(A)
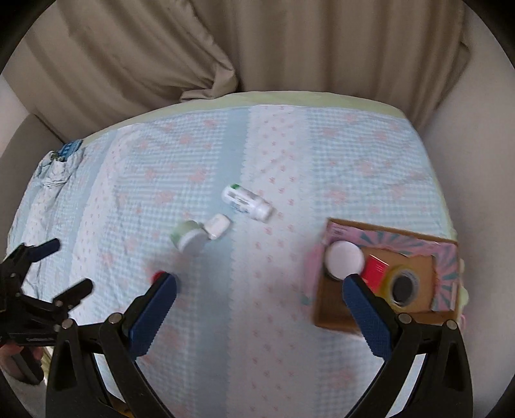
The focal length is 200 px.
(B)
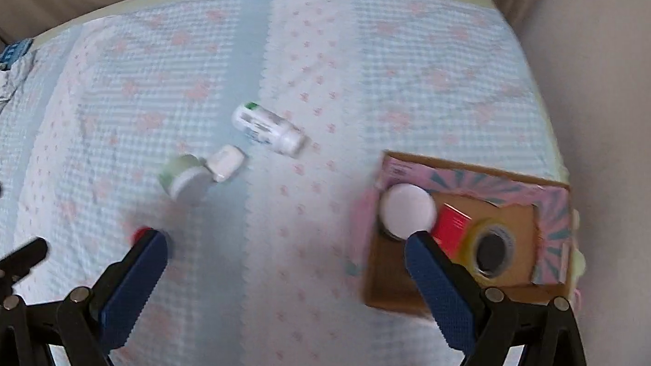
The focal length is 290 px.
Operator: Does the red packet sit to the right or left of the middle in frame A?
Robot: right
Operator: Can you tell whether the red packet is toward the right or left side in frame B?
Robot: right
